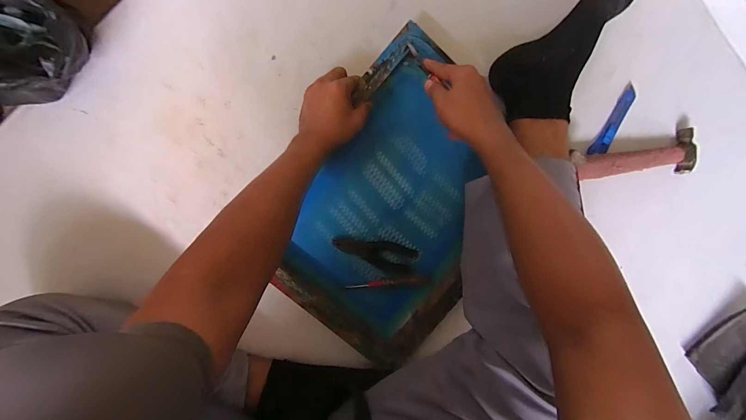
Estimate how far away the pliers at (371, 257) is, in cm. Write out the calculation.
Edge pixels: (331, 241), (414, 269)
True span across the line of sight: about 15.7 cm
Span in pixels = sqrt((414 - 331)^2 + (269 - 241)^2) = 88 px
Focal length: about 320 px
Depth = focal length * true span / span in pixels = 320 * 15.7 / 88 = 57.1 cm
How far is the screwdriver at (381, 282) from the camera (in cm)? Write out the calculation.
Edge pixels: (345, 286), (428, 279)
True span across the line of sight: about 14.8 cm
Span in pixels = sqrt((428 - 345)^2 + (286 - 279)^2) = 83 px
Depth = focal length * true span / span in pixels = 320 * 14.8 / 83 = 57.1 cm
